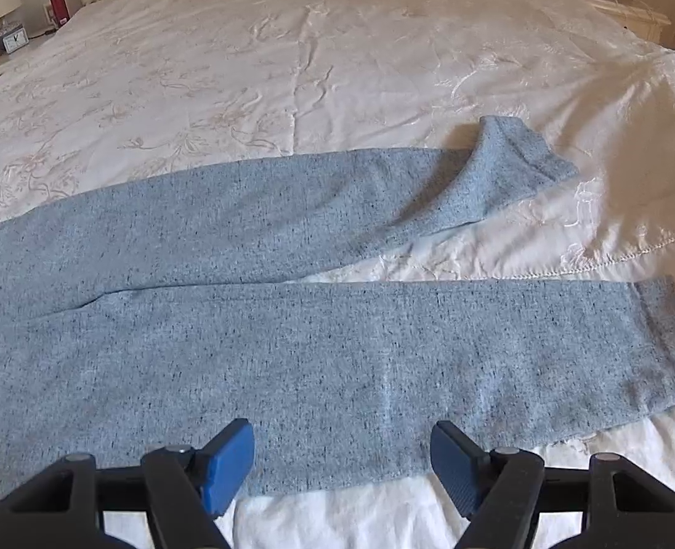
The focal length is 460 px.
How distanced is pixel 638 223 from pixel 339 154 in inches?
14.55

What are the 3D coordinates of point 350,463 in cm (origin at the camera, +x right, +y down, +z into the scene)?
(0.9, 13.6, 31.3)

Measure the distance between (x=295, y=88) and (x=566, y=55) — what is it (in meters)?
0.521

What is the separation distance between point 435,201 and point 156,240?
1.020 feet

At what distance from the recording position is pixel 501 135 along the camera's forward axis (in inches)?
22.86

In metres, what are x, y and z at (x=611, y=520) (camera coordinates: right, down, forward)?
(0.044, 0.039, 0.056)

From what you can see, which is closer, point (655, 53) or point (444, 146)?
point (444, 146)

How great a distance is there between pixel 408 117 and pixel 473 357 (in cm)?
38.7

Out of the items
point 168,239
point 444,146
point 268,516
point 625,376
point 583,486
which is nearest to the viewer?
point 583,486

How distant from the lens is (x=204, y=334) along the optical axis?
398 mm

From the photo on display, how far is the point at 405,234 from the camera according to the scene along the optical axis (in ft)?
1.514

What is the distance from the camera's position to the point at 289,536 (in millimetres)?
279

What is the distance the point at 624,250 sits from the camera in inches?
16.78

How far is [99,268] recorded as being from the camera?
0.456 meters

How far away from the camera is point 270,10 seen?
1.037 meters

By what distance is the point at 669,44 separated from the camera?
5.800 ft

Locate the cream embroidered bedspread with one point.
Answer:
(332,66)

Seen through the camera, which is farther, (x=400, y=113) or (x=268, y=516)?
(x=400, y=113)
